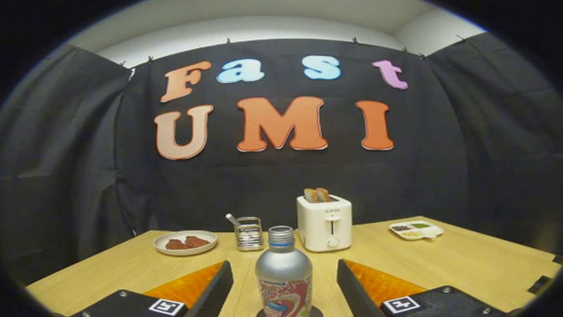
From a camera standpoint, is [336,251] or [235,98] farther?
[235,98]

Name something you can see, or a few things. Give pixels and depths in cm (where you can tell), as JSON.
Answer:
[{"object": "white toaster", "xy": [324, 222], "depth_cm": 46.0}, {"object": "silver metal bottle", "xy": [284, 272]}, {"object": "wooden table", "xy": [471, 259]}, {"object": "small metal holder", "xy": [250, 233]}, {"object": "little divided tray", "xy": [416, 229]}]

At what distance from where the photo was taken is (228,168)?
2.654 ft

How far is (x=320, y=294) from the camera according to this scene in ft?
0.90

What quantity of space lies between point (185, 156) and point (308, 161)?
501 mm

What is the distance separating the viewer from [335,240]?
0.45 m

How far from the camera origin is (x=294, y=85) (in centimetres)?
83.2

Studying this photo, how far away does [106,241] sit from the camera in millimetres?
636

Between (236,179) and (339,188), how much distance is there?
16.04 inches

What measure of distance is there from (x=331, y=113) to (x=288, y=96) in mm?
190

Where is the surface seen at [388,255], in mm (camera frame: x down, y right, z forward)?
(247, 255, 393)

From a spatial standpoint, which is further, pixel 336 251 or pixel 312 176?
pixel 312 176

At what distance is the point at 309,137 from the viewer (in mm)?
816

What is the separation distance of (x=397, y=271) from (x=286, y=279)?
27.1 cm

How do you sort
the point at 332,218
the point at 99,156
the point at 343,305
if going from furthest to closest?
the point at 99,156
the point at 332,218
the point at 343,305

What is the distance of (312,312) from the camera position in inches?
8.68

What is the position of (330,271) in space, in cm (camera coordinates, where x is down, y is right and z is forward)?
(25.6, 10.2, 35.9)

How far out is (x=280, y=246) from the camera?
215mm
